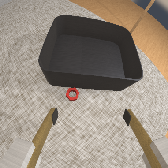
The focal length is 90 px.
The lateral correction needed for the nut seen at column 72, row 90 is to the left.
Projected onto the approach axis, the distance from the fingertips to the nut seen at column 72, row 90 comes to 81 millimeters.
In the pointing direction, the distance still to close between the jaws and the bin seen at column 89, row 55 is 154 millimeters.
